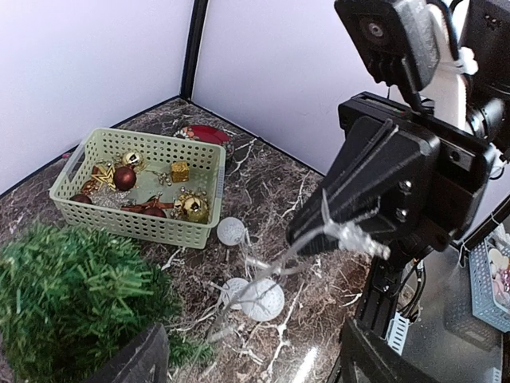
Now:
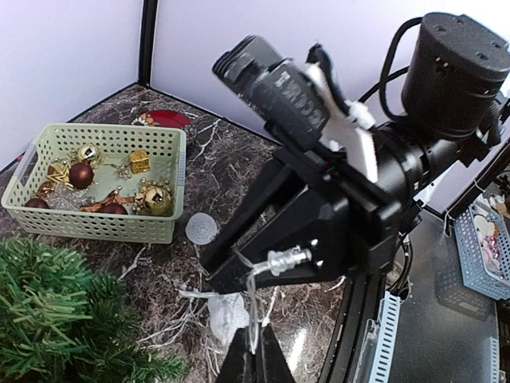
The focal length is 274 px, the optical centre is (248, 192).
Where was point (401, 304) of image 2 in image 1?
[409, 326]
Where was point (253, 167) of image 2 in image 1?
[284, 186]
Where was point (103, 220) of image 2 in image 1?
[145, 221]
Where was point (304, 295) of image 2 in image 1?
[320, 308]
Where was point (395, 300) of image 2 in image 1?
[404, 322]
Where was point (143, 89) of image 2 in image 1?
[185, 103]
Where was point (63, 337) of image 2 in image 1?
[125, 308]
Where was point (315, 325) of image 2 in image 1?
[327, 336]
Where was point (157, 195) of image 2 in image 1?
[195, 204]
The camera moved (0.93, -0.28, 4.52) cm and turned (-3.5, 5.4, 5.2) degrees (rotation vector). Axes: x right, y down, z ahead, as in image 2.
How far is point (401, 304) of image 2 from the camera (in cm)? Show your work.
Match in image 1: (409, 326)
Lens distortion: too large to triangulate
Depth by eye ≈ 44.3 cm
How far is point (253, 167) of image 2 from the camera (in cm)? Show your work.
Match in image 1: (284, 186)
Lens distortion: small
Without the rotation = (284, 186) rotated by (3.5, -5.4, -5.2) degrees = (257, 167)
Disparity in x = 257 - 253 = 4 px, too small to triangulate
Depth by eye ≈ 59.9 cm
